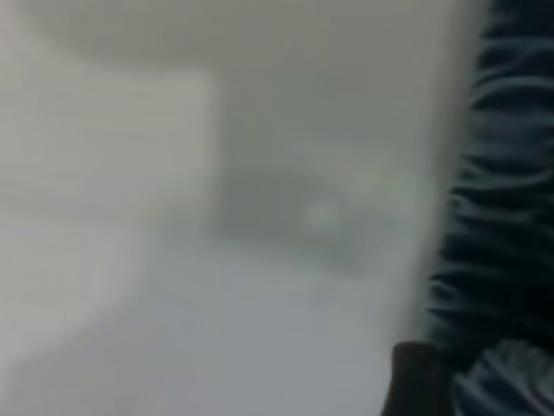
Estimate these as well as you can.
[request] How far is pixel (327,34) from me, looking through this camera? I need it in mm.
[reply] 143 mm
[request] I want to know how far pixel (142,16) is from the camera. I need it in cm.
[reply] 14 cm
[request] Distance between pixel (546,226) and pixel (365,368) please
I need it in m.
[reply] 0.05 m
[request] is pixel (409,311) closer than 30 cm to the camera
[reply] yep
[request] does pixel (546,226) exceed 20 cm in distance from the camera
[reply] nope
